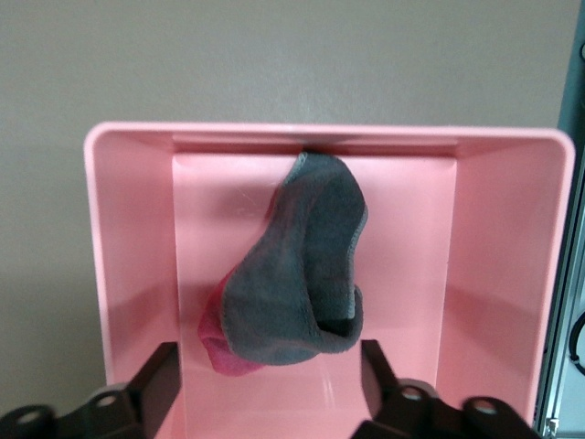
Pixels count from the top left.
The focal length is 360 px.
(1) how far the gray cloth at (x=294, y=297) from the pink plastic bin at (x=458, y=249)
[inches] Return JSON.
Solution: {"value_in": 5.7}
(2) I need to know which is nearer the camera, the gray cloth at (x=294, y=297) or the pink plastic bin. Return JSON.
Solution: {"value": "gray cloth"}
